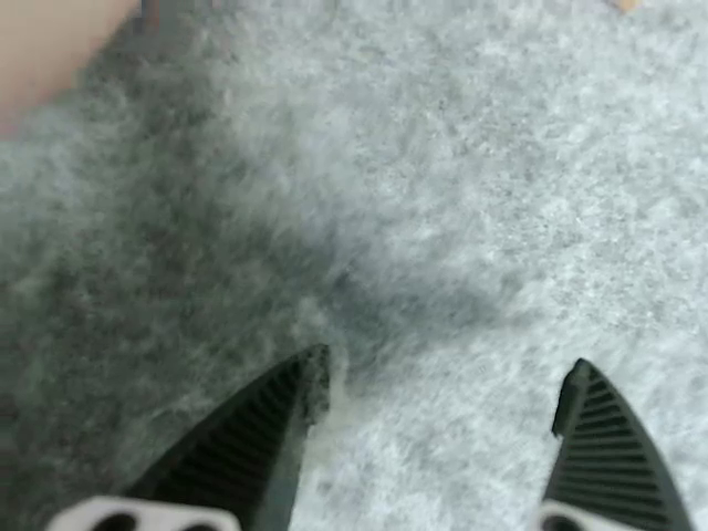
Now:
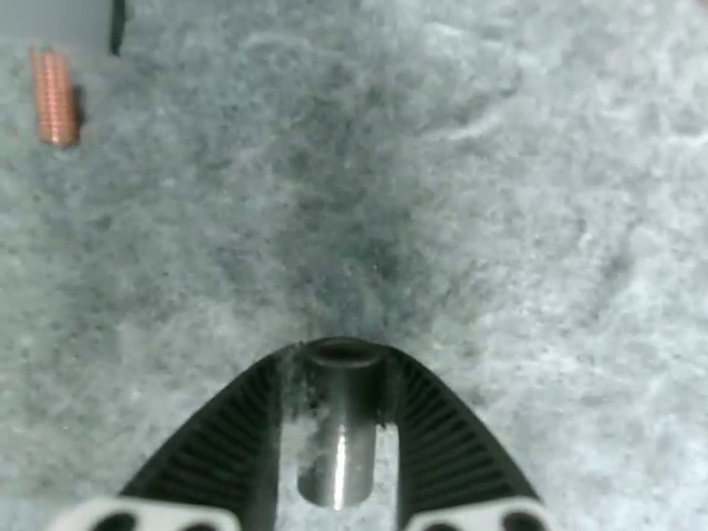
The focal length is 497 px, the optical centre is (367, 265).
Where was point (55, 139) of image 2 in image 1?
out of view
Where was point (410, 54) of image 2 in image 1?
out of view
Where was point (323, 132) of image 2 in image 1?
out of view
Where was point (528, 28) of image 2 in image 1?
out of view
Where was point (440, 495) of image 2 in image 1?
on the gripper
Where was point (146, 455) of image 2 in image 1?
out of view
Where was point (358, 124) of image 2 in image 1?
out of view
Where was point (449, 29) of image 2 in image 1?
out of view
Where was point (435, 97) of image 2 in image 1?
out of view
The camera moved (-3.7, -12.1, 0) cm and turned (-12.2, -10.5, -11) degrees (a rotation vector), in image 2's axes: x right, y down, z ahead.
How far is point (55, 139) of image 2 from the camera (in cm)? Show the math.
Same point in image 1: out of view, so can't triangulate
Depth: about 12.4 cm
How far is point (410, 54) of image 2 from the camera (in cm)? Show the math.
Same point in image 1: out of view, so can't triangulate
Depth: about 12.7 cm
